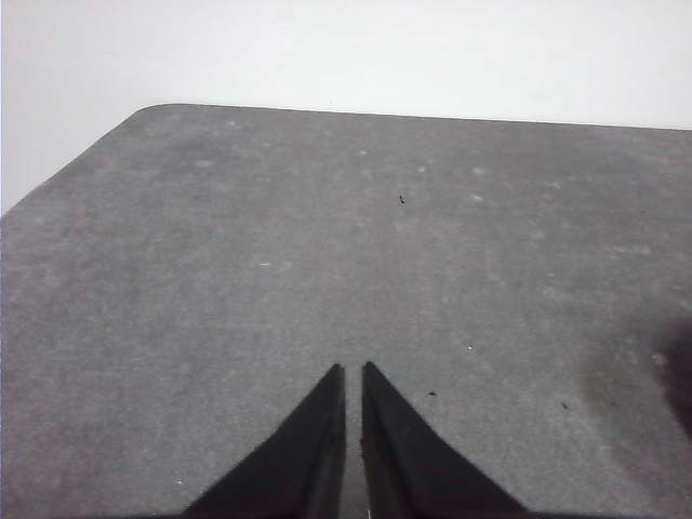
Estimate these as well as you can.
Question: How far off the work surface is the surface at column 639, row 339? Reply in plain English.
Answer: Its height is 0.000m.

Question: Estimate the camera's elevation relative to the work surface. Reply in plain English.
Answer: The camera is at 0.209m.

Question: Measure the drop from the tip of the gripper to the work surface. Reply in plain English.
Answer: The tips are 0.118m up.

